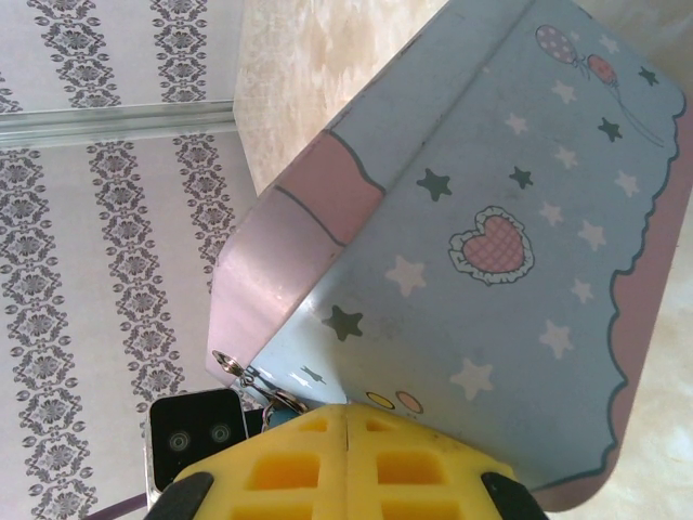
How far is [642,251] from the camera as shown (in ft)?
0.301

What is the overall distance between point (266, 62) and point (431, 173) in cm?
48.1

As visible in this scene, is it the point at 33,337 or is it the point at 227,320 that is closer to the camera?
the point at 227,320

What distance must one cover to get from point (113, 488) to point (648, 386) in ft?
2.074

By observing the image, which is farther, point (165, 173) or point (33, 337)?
point (165, 173)

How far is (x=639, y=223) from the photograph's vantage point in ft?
0.310

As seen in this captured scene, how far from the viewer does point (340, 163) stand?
0.248ft

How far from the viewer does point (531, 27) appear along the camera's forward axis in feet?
0.341

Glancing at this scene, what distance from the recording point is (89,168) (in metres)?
0.674

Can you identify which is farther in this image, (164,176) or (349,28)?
(164,176)

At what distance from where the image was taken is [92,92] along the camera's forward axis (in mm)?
639

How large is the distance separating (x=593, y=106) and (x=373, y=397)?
8.7cm

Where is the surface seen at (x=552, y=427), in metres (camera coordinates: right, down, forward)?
(0.036, 0.028, 0.073)

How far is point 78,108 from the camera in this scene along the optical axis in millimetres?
661

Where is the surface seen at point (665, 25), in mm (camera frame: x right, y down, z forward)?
(97, -73, 129)

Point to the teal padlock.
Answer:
[284,410]

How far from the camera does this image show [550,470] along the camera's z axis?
0.248 ft

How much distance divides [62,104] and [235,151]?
0.874 feet
